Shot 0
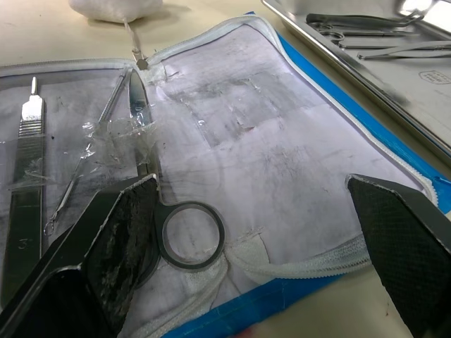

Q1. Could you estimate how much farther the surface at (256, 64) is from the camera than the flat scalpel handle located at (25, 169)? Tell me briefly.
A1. Around 61 mm, I think.

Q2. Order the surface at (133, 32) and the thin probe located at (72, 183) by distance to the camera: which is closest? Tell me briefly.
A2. The thin probe located at (72, 183) is in front.

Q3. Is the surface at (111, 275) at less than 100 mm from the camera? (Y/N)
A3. Y

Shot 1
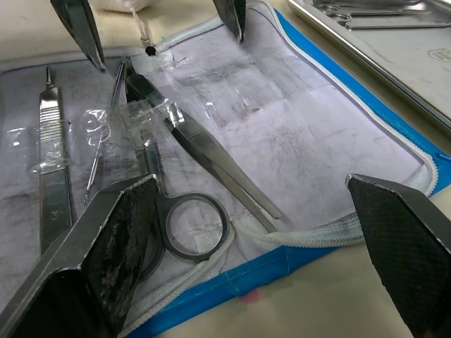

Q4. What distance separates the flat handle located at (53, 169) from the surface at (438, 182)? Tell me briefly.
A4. Estimated: 147 mm.

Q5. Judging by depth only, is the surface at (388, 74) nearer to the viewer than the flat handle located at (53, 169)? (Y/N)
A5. N

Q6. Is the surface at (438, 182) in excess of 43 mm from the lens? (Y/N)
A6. Y

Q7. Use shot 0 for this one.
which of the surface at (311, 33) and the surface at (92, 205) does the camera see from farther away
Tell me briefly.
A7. It would be the surface at (311, 33).

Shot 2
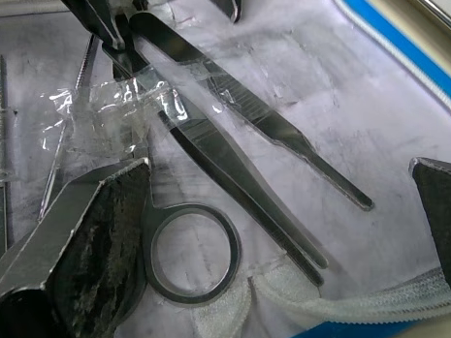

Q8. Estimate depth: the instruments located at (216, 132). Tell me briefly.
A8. Estimated at 119 mm.

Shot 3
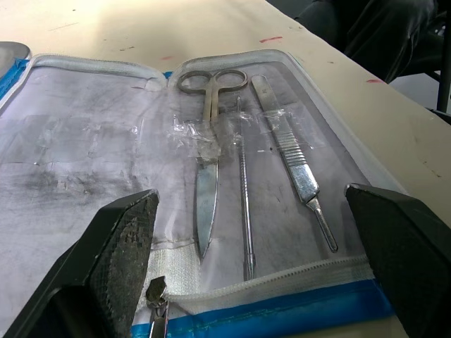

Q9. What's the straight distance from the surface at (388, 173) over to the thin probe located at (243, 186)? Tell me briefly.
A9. Roughly 57 mm in a straight line.

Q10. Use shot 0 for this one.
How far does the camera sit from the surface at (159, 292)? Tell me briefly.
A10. 84 mm, roughly.

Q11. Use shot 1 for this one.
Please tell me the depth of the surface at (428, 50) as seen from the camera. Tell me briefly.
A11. It's roughly 179 mm from the lens.

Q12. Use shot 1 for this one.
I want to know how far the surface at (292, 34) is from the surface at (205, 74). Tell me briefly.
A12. Roughly 70 mm in a straight line.

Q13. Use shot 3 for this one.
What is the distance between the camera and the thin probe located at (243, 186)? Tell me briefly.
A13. It's about 111 mm away.

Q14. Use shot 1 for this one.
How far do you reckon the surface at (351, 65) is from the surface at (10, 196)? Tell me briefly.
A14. approx 176 mm

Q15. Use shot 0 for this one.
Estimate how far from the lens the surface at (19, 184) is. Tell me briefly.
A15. Estimated at 101 mm.

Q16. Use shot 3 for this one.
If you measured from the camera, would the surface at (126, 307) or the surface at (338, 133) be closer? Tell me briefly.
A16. That would be the surface at (126, 307).

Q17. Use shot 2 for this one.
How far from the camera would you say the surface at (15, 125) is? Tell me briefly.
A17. It's about 119 mm away.

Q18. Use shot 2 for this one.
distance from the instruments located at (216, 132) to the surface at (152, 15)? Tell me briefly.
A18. 66 mm

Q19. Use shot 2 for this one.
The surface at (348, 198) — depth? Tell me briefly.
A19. That's 107 mm.

